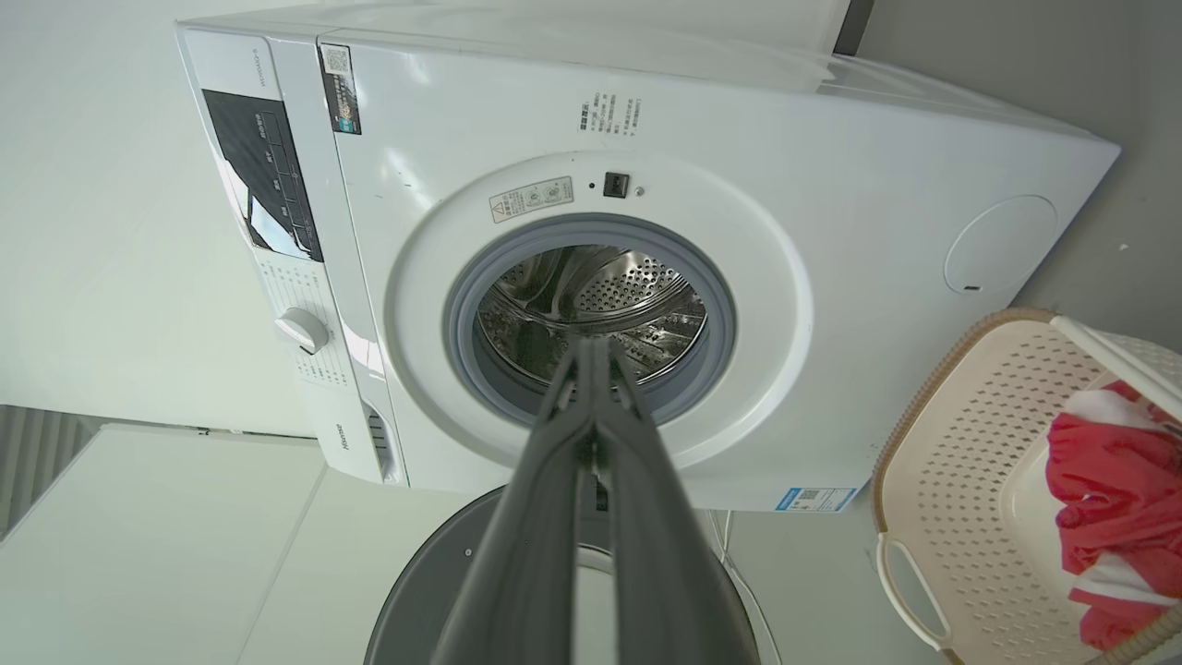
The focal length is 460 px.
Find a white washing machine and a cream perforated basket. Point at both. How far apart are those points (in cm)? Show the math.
White washing machine: at (527, 178), depth ≈ 41.7 cm
Cream perforated basket: at (966, 506), depth ≈ 50.0 cm
Offset in the image plane ≈ 59.2 cm
Depth offset = 50.0 − 41.7 = 8.3 cm
Straight-line distance = √(offset in the image plane² + depth offset²) = √(59.2² + 8.3²) = 59.8 cm
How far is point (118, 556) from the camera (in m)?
1.321
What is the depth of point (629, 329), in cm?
93.9
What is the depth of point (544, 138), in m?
0.376
